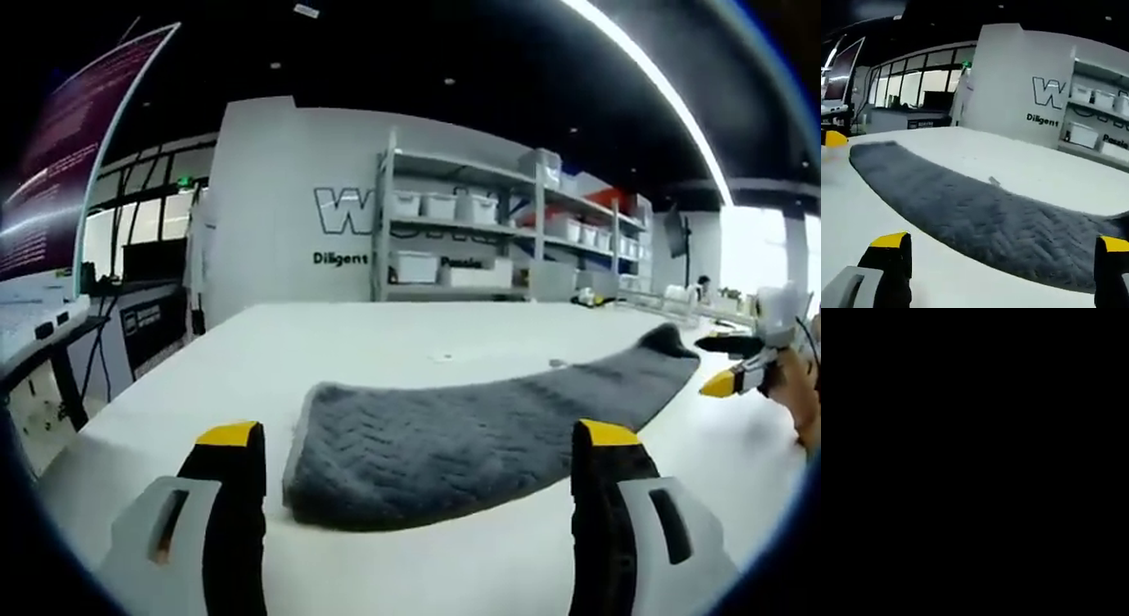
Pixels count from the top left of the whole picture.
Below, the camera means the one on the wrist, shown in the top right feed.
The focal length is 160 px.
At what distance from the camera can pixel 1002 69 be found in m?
2.523

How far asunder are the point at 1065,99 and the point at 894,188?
196.1cm

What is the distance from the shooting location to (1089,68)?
1554 mm

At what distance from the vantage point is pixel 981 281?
0.124 metres

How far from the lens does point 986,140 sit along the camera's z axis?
0.821m

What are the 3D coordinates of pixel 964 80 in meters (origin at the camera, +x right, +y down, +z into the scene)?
(-0.204, -1.217, 2.546)

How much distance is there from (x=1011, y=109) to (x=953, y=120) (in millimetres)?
974

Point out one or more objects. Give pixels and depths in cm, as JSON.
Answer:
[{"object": "towel", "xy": [998, 221], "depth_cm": 21.2}]

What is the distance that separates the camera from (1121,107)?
1354 mm

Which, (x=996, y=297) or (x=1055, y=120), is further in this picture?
(x=1055, y=120)

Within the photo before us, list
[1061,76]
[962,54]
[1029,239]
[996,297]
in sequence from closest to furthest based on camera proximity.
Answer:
[996,297]
[1029,239]
[1061,76]
[962,54]

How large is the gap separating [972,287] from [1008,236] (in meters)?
0.086

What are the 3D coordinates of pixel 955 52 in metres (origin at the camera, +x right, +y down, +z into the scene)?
(-0.591, -2.569, 3.601)

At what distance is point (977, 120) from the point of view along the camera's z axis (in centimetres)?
284.0

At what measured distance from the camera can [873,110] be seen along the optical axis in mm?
2542

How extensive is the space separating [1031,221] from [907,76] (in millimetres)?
5509

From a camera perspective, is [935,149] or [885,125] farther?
[885,125]

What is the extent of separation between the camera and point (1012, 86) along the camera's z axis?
2.527 metres
